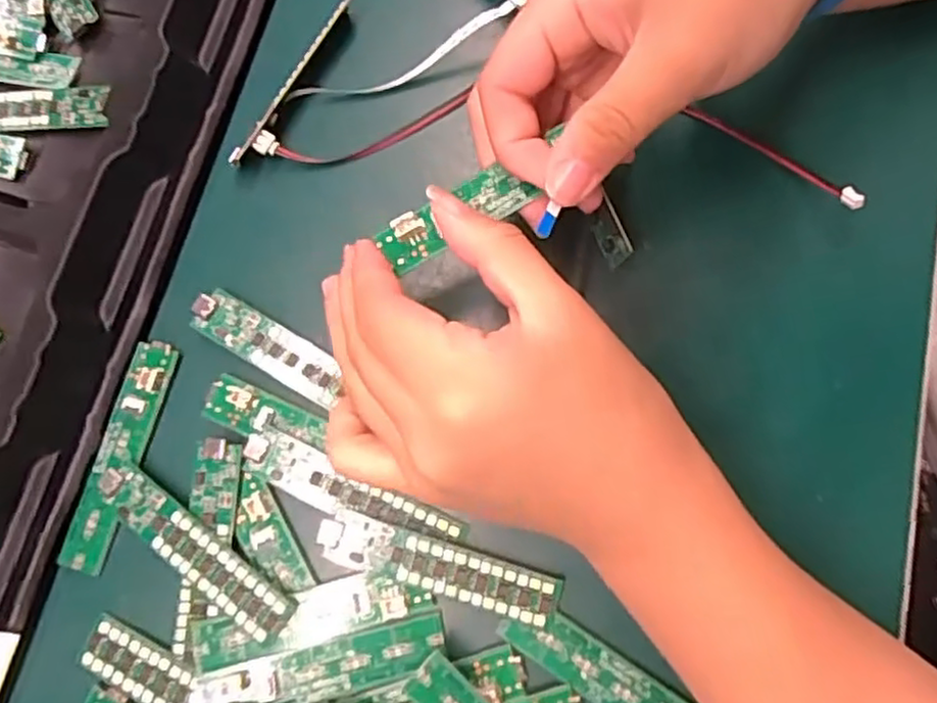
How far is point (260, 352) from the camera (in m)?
0.272
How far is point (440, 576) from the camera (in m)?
0.249
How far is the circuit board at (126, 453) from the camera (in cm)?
26.8
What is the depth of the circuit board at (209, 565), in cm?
25.4
